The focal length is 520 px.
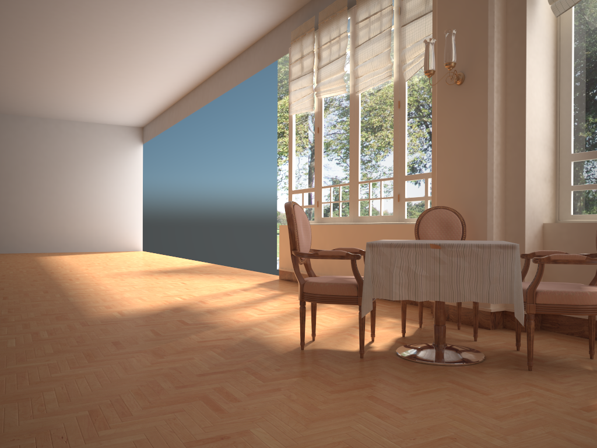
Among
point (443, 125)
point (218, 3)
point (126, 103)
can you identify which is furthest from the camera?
point (126, 103)

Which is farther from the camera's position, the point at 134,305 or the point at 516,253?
the point at 134,305

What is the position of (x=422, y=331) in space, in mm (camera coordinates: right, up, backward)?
(914, -743, -3814)

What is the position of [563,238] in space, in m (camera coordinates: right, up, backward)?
(1.91, -0.06, -3.72)

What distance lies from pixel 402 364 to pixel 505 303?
0.65m

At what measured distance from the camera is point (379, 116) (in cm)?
584

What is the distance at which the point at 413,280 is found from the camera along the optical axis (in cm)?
276

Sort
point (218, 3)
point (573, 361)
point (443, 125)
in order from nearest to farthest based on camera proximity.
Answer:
point (573, 361)
point (443, 125)
point (218, 3)

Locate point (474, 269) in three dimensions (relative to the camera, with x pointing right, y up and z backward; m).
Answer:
(0.91, -0.20, -2.68)

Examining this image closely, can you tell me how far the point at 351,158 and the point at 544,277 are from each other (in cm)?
299

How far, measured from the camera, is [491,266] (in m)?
2.65

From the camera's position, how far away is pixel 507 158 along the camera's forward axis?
391cm

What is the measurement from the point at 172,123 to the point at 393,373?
12179 millimetres

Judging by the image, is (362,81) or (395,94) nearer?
(395,94)

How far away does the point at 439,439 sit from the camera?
1.85m

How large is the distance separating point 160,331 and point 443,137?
8.92 feet

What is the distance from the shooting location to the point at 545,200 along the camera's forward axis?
388cm

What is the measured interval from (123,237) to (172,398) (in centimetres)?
1504

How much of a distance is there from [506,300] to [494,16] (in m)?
2.35

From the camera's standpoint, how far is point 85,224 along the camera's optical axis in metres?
15.9

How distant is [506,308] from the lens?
3885 mm

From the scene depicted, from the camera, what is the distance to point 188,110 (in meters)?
12.4

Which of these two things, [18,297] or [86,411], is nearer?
[86,411]
